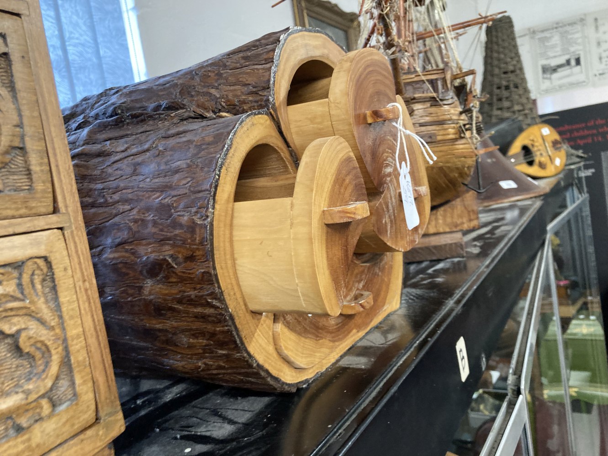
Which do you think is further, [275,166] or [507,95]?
[507,95]

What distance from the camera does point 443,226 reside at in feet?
3.67

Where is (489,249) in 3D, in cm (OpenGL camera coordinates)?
(44, -5, -109)

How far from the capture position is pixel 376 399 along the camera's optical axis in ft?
1.52

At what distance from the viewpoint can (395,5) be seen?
1.08 metres

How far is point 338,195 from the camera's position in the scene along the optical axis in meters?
0.44

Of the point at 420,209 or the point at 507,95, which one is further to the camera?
the point at 507,95

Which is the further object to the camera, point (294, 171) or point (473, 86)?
point (473, 86)

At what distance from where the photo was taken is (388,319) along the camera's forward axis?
719mm

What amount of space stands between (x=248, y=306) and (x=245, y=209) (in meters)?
0.09

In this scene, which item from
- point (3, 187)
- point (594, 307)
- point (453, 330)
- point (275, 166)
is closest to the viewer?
point (3, 187)

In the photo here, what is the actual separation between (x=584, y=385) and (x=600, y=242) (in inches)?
59.2

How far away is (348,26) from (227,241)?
1.41 metres

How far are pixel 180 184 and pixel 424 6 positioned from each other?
1.21 metres

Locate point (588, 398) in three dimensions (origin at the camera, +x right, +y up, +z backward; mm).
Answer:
(1061, -637, -1713)

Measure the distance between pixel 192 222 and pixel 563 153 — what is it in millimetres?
2496

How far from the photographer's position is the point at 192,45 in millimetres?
1065

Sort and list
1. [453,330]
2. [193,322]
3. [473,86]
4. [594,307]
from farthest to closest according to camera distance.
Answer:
[594,307], [473,86], [453,330], [193,322]

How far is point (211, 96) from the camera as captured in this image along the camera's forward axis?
55cm

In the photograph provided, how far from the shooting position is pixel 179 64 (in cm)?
104

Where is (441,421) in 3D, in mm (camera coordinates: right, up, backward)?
(180, -253, -600)

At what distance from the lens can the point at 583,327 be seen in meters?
1.98

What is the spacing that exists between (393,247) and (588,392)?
5.21ft
